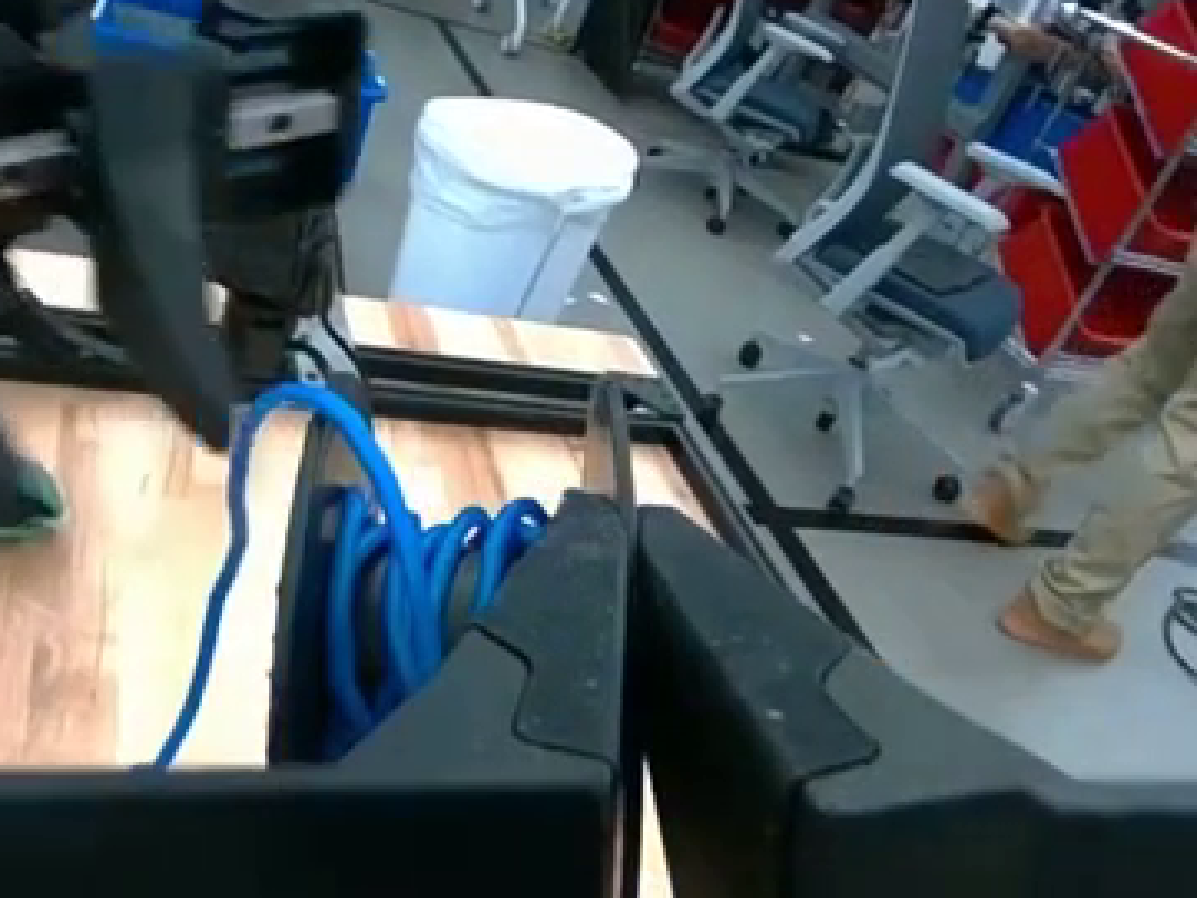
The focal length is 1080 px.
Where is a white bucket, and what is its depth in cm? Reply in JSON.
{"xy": [525, 170], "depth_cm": 195.2}
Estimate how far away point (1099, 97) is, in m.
3.122
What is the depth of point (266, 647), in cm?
61.5
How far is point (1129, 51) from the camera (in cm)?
290.3
